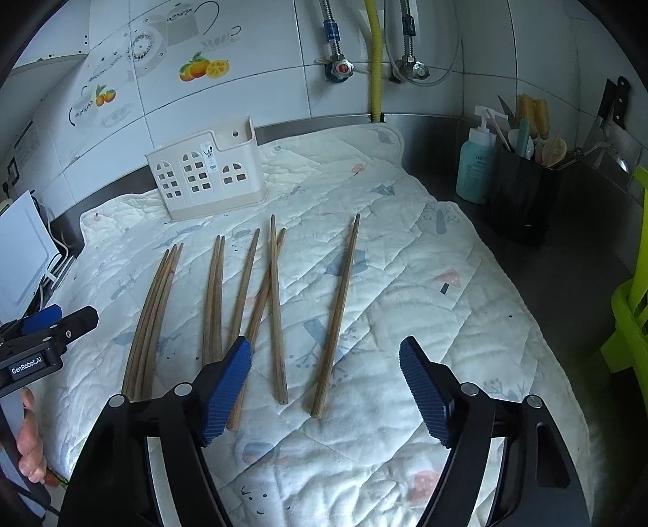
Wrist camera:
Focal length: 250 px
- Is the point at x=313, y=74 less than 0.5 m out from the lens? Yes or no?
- yes
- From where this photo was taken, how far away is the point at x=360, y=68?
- about 0.336 m
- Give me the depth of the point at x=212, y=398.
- about 0.068 m
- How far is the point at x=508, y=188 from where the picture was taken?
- about 0.251 m
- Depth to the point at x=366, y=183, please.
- about 0.394 m
